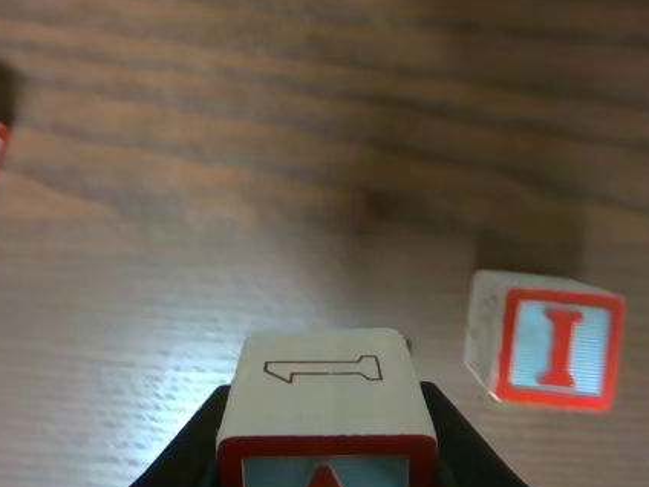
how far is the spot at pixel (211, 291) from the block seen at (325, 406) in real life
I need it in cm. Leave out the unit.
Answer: 9.4
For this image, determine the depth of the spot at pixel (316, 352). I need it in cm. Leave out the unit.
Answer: 8.6
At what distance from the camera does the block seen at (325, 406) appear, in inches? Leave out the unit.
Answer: 2.8
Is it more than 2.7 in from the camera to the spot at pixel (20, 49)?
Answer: Yes.
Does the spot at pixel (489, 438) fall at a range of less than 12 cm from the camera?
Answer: No.
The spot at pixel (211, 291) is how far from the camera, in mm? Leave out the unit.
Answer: 158
